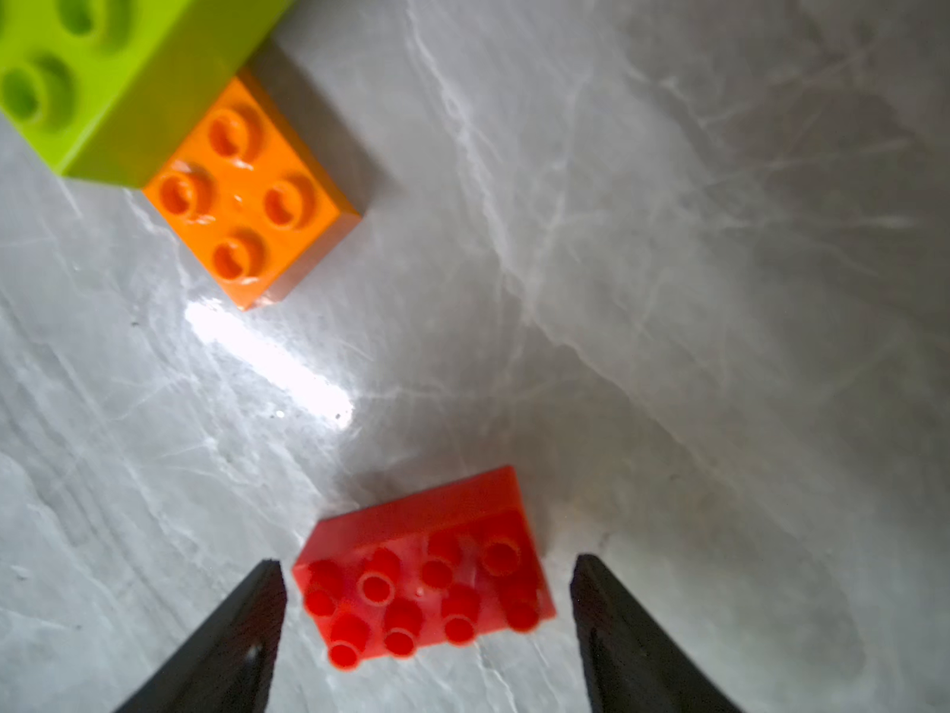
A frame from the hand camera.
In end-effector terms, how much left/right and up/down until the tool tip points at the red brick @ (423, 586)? right: 0 mm and down: 2 mm
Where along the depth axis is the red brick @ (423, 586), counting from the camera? about 97 mm
